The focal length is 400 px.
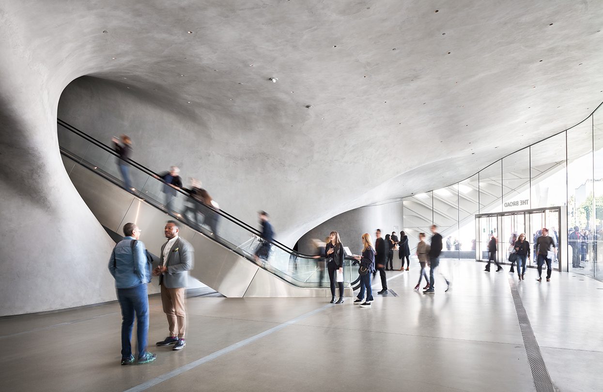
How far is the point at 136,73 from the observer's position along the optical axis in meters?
10.9

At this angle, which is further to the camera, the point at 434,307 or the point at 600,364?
the point at 434,307

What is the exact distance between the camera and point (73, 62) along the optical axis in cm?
855

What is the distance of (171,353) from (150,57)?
7474mm

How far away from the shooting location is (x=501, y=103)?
13.7 metres

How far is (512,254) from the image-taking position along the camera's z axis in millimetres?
14664

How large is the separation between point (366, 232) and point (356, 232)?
2.26 ft

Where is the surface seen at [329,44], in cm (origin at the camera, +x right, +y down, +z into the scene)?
(66, -359, 945)

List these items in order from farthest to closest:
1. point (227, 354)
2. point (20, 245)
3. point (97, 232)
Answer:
1. point (97, 232)
2. point (20, 245)
3. point (227, 354)

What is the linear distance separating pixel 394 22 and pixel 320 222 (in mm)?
13323

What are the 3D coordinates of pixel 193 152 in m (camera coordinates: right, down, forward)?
(-4.03, -1.64, 14.93)

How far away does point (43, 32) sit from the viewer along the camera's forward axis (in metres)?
6.78

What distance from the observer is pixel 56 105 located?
891 centimetres

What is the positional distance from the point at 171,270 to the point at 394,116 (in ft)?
35.9

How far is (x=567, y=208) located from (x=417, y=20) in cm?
1361

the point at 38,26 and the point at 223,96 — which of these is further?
the point at 223,96

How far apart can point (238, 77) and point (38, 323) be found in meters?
7.53

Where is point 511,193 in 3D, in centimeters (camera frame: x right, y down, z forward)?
(1200, -15, 2278)

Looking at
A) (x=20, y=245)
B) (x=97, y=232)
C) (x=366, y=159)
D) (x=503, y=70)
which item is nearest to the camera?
(x=20, y=245)

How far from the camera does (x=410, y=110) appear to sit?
543 inches

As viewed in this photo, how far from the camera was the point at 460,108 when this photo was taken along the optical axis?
13.8 m

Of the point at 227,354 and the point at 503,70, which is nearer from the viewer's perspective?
the point at 227,354

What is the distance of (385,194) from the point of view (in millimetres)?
23906
